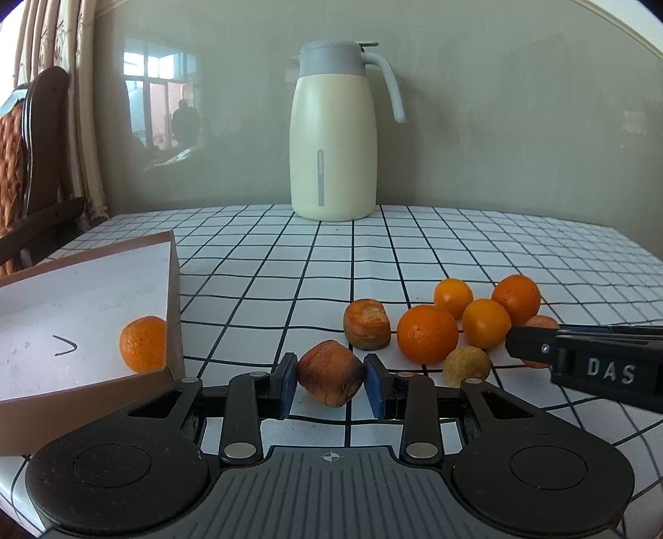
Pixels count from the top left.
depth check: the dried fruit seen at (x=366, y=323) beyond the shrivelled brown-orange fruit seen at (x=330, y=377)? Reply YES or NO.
YES
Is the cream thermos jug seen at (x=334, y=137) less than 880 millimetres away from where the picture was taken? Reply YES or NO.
YES
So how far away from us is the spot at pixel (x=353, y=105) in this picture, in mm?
It's 371 millimetres away.
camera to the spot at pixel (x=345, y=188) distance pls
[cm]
The depth is 41.7 centimetres.
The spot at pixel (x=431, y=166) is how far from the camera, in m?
The camera is 0.517 metres from the spot at pixel (x=431, y=166).
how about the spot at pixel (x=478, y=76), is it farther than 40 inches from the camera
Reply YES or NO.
NO
